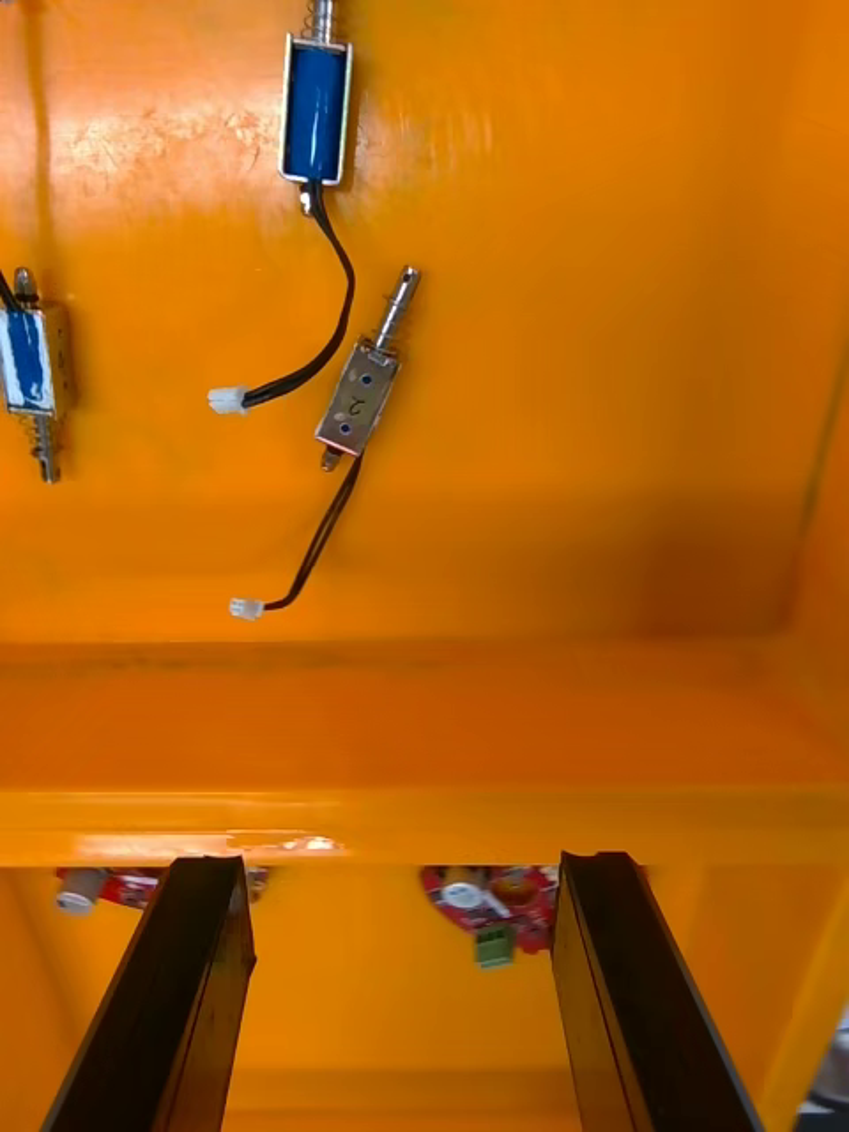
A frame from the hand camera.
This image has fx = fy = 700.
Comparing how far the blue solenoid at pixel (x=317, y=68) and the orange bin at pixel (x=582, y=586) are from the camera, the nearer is the blue solenoid.
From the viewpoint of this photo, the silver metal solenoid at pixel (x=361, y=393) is 19.2 cm away.
